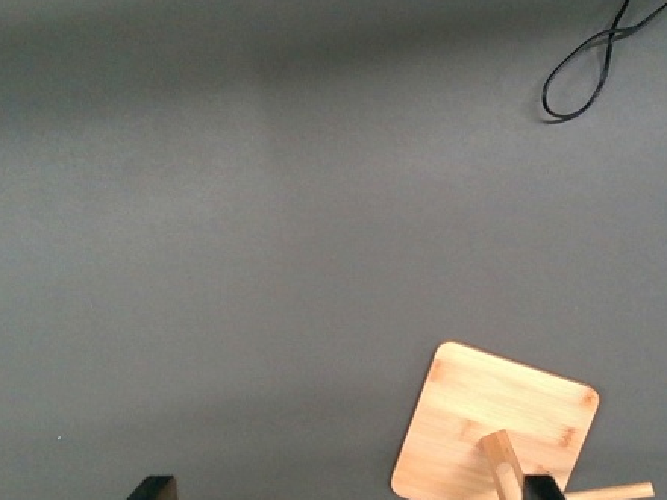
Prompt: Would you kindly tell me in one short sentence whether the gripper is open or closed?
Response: The gripper is open.

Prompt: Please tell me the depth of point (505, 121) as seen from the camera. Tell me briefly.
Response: 53.1 cm, roughly.

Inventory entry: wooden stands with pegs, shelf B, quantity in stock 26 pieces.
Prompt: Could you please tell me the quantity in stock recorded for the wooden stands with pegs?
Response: 26 pieces

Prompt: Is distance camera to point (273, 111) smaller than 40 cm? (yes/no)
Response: no

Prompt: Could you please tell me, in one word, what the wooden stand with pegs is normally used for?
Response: Hanging

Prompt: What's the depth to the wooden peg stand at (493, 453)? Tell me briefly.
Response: I'd say 50.1 cm.

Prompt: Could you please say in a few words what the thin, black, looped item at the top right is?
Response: A black cord or cable

